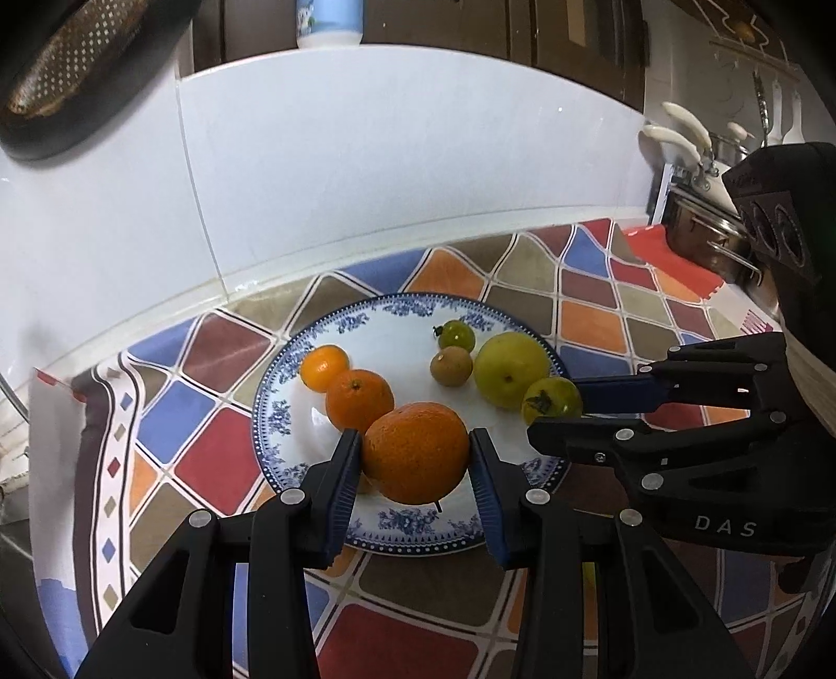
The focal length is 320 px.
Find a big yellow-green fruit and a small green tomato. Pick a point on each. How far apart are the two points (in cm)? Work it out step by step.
Big yellow-green fruit: pixel (510, 362), depth ≈ 18.4 cm
Small green tomato: pixel (456, 335), depth ≈ 23.4 cm
Offset in the image plane ≈ 3.2 cm
Depth offset = 23.4 − 18.4 = 5.0 cm
Straight-line distance = √(offset in the image plane² + depth offset²) = √(3.2² + 5.0²) = 5.9 cm
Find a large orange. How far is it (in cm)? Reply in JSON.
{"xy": [416, 452], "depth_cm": 10.0}
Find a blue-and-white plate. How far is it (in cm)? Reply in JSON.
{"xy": [397, 319], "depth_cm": 27.5}
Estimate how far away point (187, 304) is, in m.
0.238
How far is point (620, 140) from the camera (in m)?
0.347
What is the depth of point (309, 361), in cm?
21.1
